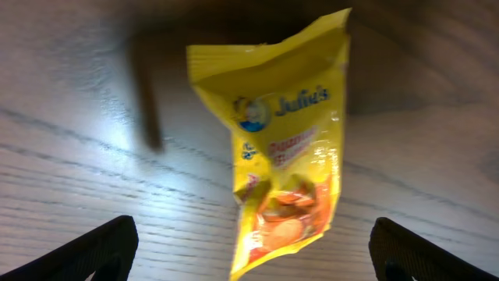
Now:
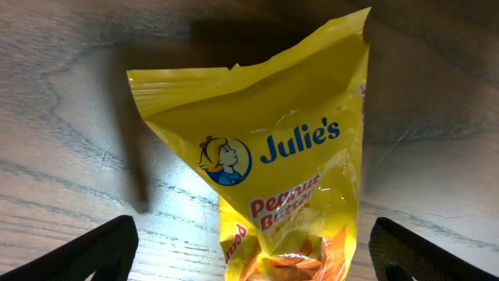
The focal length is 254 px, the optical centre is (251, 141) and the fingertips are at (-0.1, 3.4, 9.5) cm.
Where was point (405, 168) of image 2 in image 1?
[371, 133]
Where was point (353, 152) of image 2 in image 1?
[337, 112]
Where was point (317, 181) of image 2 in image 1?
[313, 133]
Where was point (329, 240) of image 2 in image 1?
[319, 185]
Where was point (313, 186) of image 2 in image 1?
[310, 137]
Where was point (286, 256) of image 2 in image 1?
[289, 193]
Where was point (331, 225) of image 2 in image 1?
[321, 173]
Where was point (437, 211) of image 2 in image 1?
[396, 168]
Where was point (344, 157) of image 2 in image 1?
[331, 115]
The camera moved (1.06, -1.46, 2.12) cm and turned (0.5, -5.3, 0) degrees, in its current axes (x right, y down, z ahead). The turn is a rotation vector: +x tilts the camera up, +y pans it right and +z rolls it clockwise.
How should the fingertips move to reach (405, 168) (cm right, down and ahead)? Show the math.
Same point in image 1: (371, 133)
Lens distortion: small
With the camera's turn undone = (371, 133) rotated by (-0.5, 5.3, 0) degrees = (401, 135)
Parallax in y = 135 - 168 = -33 px
Pixels from centre = 135 - 141 = -6 px
Depth = (focal length · move down - pixels from centre · move ahead) / parallax = (254 · (-1.46) - (-6) · 2.12) / (-33) = (-370.84 - (-12.72)) / (-33) = -358.12 / (-33) = 10.9 cm
Right of the camera = (x - centre x) · depth / focal length = (405 - 251) · 10.9 / 254 = 6.6 cm
Down from the camera = (y - centre y) · depth / focal length = (168 - 141) · 10.9 / 254 = 1.2 cm
From the fingertips = (right, down, depth) - fingertips = (6.6, 1.2, 10.9) - (-0.1, 3.4, 9.5) = (6.7, -2.2, 1.4) cm
Is that point where the fingertips would close? no
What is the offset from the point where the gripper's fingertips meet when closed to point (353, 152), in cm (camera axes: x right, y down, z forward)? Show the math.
Same point in image 1: (337, 112)
Lens distortion: small
With the camera's turn undone = (337, 112) rotated by (-0.5, 5.3, 0) degrees = (364, 113)
Parallax in y = 113 - 152 = -39 px
Pixels from centre = 113 - 141 = -28 px
Depth = (focal length · move down - pixels from centre · move ahead) / parallax = (254 · (-1.46) - (-28) · 2.12) / (-39) = (-370.84 - (-59.36)) / (-39) = -311.48 / (-39) = 8.0 cm
Right of the camera = (x - centre x) · depth / focal length = (353 - 251) · 8.0 / 254 = 3.2 cm
Down from the camera = (y - centre y) · depth / focal length = (152 - 141) · 8.0 / 254 = 0.3 cm
From the fingertips = (right, down, depth) - fingertips = (3.2, 0.3, 8.0) - (-0.1, 3.4, 9.5) = (3.3, -3.1, -1.5) cm
Is that point where the fingertips would close? no
